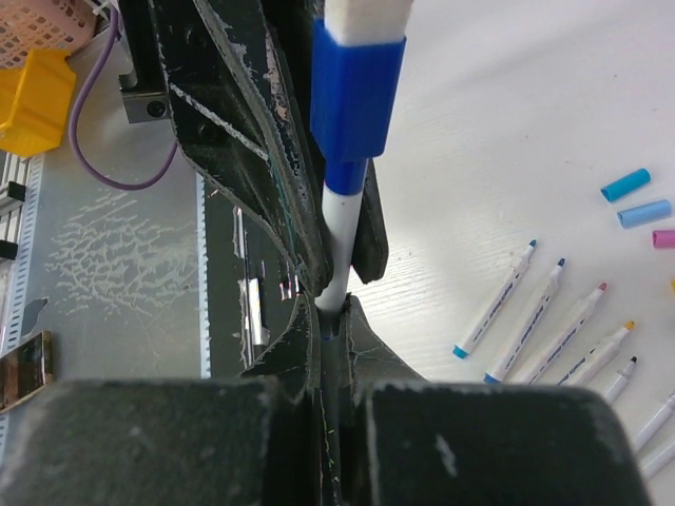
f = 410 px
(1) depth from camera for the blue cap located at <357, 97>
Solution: Depth: 7.1 centimeters.
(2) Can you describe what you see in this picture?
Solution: Black gripper jaws are around a white and blue object, with a row of uncapped white markers and some loose colored caps to the right, and a purple cable and a yellow container at the upper left.
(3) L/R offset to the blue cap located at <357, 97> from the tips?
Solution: Roughly 0.5 centimeters right for the blue cap located at <357, 97>.
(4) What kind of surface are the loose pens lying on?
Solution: They are lying on a smooth white surface with a few small marks on it.
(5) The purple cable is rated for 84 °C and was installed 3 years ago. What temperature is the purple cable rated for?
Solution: 84 °C
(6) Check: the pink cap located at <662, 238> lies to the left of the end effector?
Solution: nope
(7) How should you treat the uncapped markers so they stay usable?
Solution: Hold them by the barrel and put their caps back on so the tips don't dry out.
